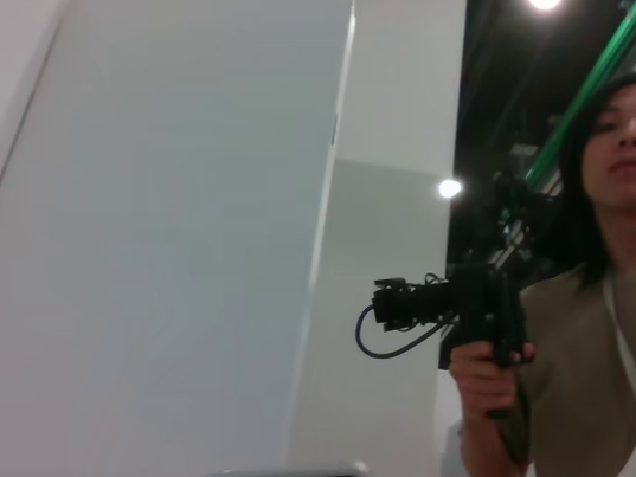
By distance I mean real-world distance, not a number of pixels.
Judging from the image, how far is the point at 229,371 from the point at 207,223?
Somewhere around 0.17 meters.

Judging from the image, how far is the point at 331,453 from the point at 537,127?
Somewhere around 3.00 meters.

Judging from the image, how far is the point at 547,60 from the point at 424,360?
Somewhere around 2.56 meters.

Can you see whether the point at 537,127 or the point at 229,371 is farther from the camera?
That's the point at 537,127.

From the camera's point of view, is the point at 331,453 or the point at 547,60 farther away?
That would be the point at 547,60.

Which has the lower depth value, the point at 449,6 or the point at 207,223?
It looks like the point at 207,223 is nearer.

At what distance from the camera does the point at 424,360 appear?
It's 1.77 meters away.

